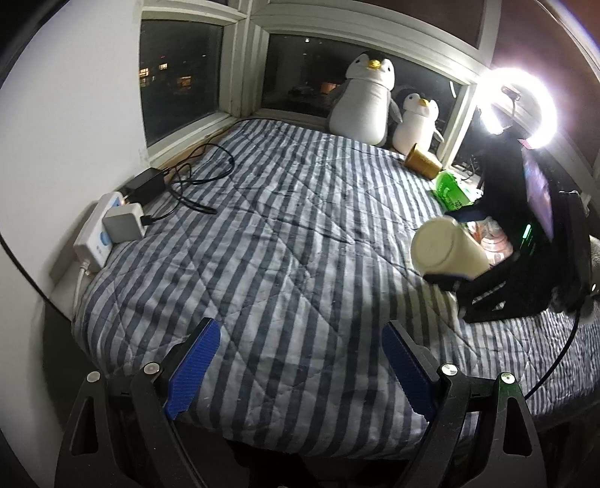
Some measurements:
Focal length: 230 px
Input: the striped quilt at (284,233) vs the brown paper cup at (421,160), which is further away
Output: The brown paper cup
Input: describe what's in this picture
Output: A two-jaw gripper faces a striped quilted cover by some windows at night, with plush toys, cups, cables and a lit ring light around it, and a dark device holding a pale cup on the right.
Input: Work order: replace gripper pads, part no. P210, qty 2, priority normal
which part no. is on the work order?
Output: Part no. P210
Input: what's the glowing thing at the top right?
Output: It's a ring light, switched on.
Input: Tell me the distance from the viewpoint to the large penguin at (365,98). Roughly is fine. Write numbers in words.
Output: Fifty centimetres
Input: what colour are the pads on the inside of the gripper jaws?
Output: The pads are blue.
